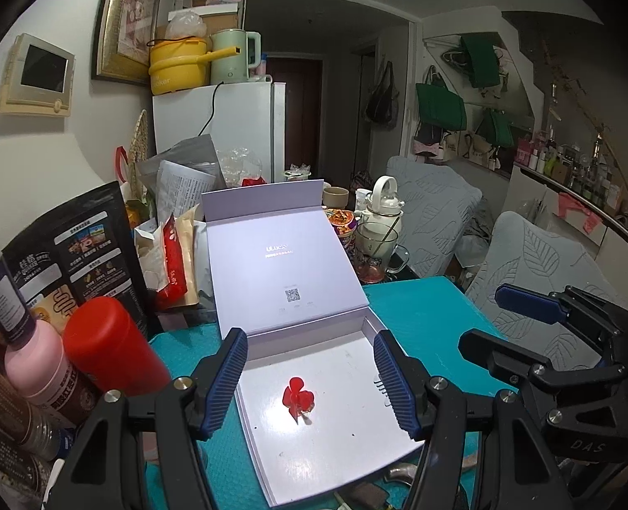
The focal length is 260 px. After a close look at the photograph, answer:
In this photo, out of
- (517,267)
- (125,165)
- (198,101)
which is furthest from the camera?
(198,101)

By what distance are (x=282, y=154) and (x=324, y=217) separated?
1.975 feet

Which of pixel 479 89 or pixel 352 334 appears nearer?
pixel 352 334

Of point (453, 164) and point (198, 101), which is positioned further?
point (453, 164)

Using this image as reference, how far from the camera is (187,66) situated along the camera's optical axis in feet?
2.02

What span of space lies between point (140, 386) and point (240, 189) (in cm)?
34.0

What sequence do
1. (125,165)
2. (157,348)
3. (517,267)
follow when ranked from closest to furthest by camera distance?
(157,348), (517,267), (125,165)

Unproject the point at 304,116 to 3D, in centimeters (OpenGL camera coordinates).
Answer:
(-13.5, 209.5, -343.4)

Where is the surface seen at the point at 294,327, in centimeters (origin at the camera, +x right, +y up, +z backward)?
(-2.6, -9.9, -34.0)

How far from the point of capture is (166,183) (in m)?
0.45

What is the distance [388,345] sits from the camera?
0.327 feet

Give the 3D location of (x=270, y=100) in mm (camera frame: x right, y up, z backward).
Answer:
(-158, 583, -818)

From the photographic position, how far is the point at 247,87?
0.76 metres

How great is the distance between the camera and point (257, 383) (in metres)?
0.31

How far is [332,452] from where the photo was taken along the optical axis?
0.766 ft

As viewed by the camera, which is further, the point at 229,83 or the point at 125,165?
the point at 229,83

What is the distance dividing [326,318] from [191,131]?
2.730ft

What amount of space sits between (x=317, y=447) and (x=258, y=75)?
117.8 cm

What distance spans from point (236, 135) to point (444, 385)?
3.219ft

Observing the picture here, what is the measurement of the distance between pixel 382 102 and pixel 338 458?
7.670ft

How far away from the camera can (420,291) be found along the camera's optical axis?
19.14 inches

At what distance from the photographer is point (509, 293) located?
139 millimetres

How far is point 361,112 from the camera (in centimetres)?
266.6
